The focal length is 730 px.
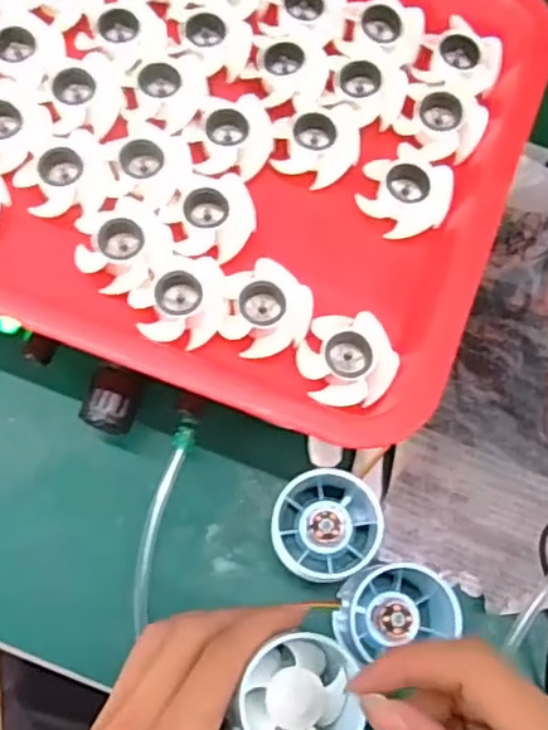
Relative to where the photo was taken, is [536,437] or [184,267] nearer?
[184,267]

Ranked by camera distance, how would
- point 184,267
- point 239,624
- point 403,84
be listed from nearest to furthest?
point 239,624, point 184,267, point 403,84

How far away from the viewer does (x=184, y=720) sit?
254 mm

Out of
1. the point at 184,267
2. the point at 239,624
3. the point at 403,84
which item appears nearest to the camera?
the point at 239,624

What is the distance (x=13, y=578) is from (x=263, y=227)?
22.7 cm

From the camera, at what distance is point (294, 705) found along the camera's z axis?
27.9cm

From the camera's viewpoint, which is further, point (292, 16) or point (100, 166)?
point (292, 16)

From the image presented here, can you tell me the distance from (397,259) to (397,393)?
0.252 feet

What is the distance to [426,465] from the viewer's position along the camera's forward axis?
381mm

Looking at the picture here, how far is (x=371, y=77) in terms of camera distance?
384 millimetres

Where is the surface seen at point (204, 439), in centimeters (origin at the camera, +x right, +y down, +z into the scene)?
(-3.8, 4.1, 39.6)

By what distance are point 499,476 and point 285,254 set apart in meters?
0.160

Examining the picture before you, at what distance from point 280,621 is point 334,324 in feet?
0.436

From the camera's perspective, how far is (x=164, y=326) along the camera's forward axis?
0.336 meters

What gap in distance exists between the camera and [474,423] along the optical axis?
380mm

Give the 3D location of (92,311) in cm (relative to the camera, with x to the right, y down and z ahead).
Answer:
(-8.4, -2.4, 34.3)

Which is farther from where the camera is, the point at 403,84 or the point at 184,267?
the point at 403,84

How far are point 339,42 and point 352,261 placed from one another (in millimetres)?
121

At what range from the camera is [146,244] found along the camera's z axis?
0.347 metres

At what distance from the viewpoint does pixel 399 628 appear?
341mm

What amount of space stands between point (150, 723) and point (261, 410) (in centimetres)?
13.5

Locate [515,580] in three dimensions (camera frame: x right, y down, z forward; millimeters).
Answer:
(127, 114, 375)

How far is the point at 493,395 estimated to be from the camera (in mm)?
386
